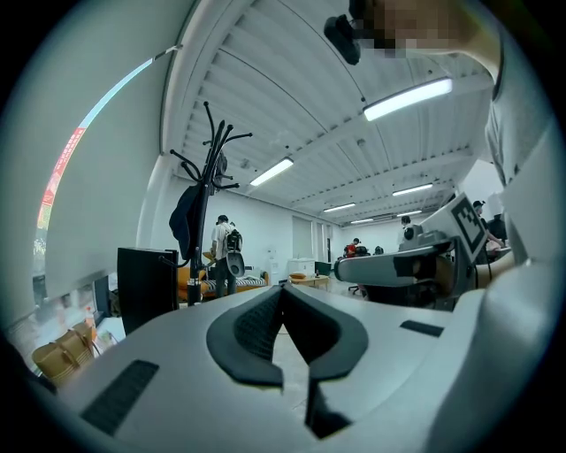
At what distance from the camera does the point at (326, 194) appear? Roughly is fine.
approx. 147 in
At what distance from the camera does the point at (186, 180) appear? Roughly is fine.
approx. 100 in
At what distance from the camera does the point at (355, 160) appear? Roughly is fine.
approx. 92 in
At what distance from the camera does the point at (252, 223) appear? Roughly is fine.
approx. 140 in
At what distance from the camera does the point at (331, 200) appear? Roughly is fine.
approx. 161 in
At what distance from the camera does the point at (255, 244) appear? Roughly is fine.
approx. 137 in
